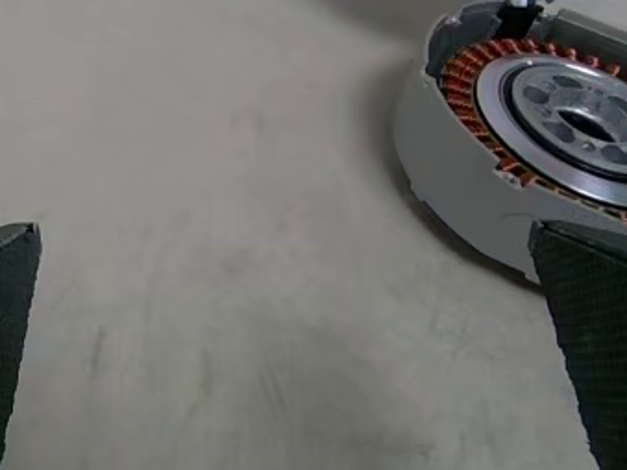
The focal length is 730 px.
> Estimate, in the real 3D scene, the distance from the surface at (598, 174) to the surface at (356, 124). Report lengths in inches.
approx 2.4 in
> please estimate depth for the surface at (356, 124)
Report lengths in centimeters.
Somewhere near 20.5 cm.
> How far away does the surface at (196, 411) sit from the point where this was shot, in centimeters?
It's 13.6 cm away.
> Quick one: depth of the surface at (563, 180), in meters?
Maybe 0.174 m.
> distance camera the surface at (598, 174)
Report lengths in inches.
Estimated at 7.0 in.
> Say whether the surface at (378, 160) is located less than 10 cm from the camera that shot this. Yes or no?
no
